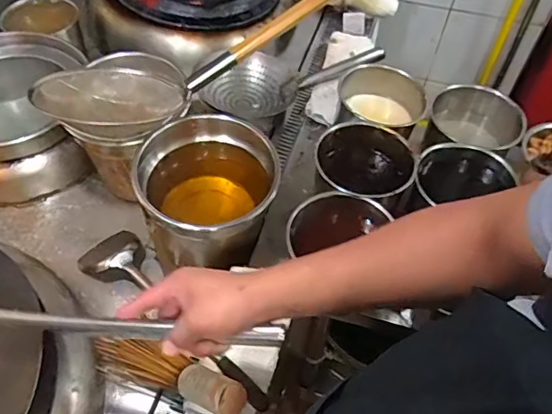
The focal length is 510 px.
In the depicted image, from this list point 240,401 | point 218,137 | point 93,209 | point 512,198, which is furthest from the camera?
point 93,209

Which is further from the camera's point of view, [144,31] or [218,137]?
[144,31]

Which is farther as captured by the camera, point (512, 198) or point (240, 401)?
point (240, 401)

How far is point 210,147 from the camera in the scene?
3.022ft

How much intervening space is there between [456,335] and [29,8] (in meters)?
1.226

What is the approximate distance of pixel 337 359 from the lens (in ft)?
3.726

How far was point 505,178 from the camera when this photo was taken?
89.0cm

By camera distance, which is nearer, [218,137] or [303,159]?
[218,137]

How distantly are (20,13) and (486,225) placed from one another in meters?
1.167

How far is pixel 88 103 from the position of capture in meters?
0.909

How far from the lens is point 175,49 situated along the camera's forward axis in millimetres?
1205

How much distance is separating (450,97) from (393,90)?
0.113 metres

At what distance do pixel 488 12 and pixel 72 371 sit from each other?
163.0 cm

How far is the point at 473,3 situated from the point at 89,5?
1.173 metres

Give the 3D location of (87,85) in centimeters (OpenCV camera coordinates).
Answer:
(-34.5, -22.3, 92.5)

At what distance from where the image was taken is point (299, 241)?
33.51 inches

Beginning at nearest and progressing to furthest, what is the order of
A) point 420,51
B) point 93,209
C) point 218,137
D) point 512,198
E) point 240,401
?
point 512,198 → point 240,401 → point 218,137 → point 93,209 → point 420,51

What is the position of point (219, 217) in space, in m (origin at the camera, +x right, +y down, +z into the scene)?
(-0.105, 0.019, 0.945)

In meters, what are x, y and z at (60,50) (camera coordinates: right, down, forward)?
(-0.461, -0.335, 1.079)

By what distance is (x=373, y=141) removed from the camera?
0.944 metres

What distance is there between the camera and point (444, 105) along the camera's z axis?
1.046m

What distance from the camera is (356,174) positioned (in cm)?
94.2

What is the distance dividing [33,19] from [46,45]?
0.170 m
